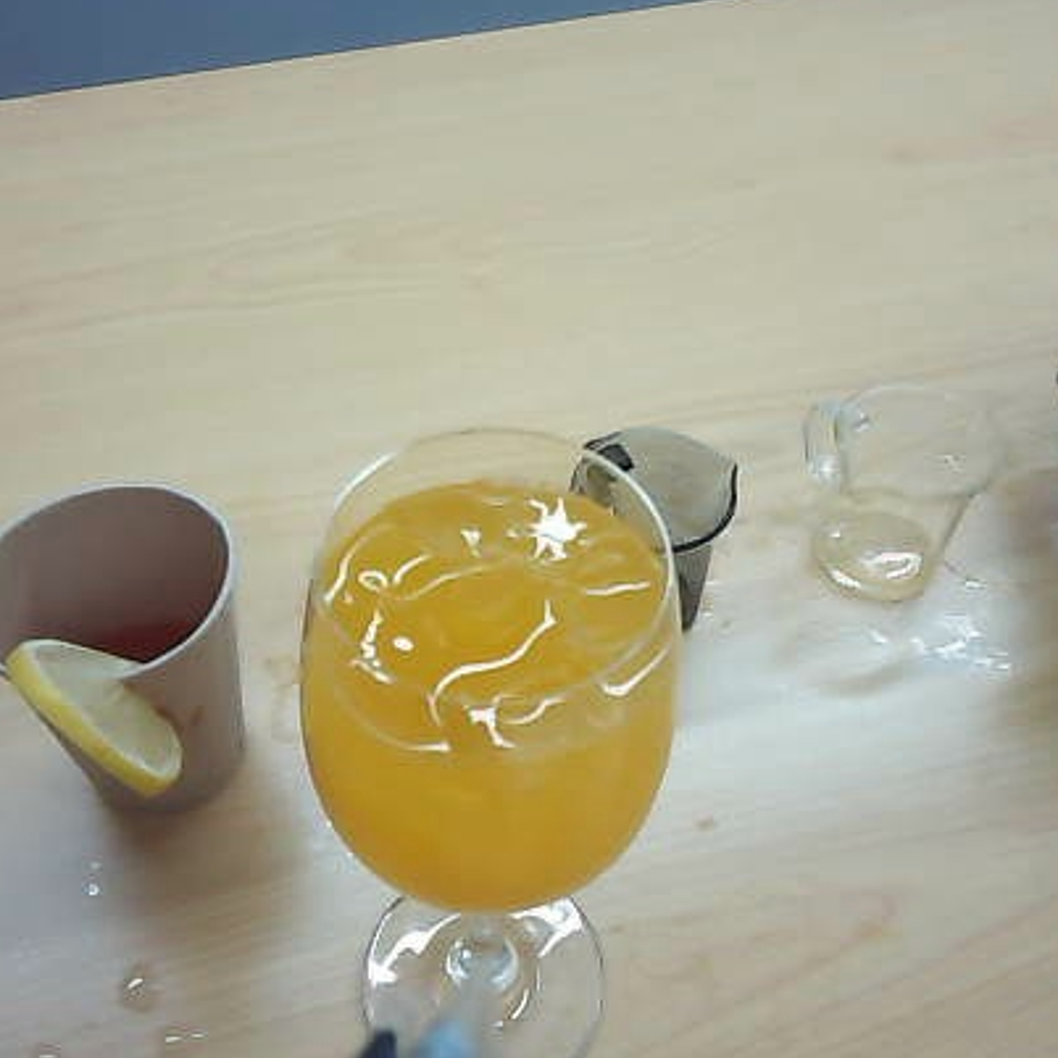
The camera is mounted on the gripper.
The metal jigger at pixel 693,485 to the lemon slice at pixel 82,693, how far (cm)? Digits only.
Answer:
22.3
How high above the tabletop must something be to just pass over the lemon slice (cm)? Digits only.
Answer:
10.7
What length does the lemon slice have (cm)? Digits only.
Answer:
5.2
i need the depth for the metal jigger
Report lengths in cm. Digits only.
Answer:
42.9
